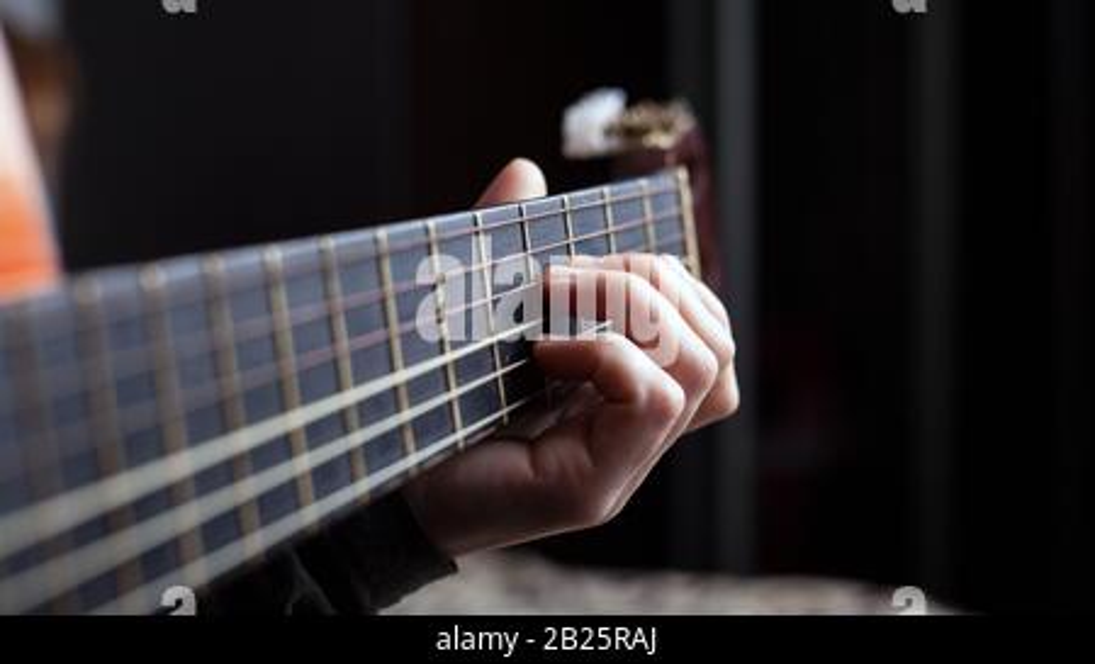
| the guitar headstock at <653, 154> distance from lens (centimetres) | 83.8 |
